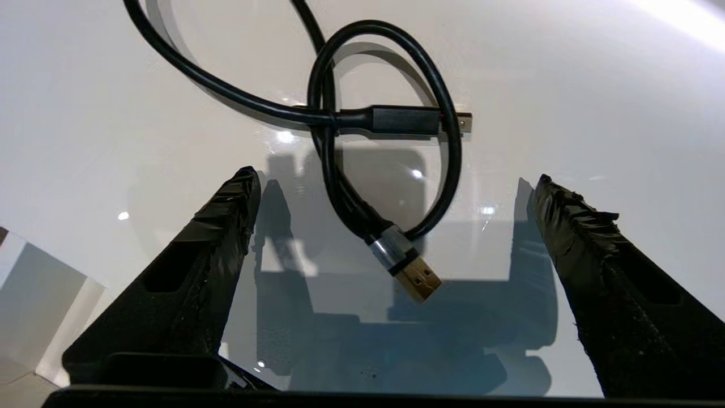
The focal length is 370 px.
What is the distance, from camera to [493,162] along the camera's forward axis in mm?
132

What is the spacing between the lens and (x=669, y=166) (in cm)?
13.0

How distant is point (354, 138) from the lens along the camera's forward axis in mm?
132

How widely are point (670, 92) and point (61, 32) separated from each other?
22.3 cm

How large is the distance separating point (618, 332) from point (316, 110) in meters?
0.105

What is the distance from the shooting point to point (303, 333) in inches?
5.33

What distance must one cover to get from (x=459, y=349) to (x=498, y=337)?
0.60 inches

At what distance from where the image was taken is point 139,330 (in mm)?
64

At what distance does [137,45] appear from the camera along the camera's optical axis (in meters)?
0.134

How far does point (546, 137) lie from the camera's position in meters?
0.131

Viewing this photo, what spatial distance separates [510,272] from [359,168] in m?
0.067

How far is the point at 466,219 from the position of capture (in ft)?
0.435

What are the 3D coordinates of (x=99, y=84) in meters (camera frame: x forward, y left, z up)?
(0.134, 0.098, 0.045)

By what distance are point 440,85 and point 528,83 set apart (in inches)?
1.43

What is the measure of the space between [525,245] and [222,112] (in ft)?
0.397

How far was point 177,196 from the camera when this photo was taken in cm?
13.4

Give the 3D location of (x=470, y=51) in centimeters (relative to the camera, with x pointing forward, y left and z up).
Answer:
(13.1, -3.8, 5.5)

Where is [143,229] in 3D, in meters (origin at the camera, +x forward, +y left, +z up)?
(0.134, 0.082, -0.009)
